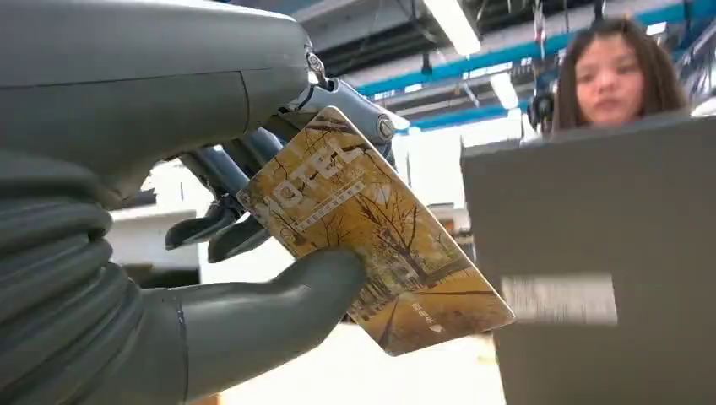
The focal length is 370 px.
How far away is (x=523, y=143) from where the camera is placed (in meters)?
0.250

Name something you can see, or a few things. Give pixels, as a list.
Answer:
- card (372, 245)
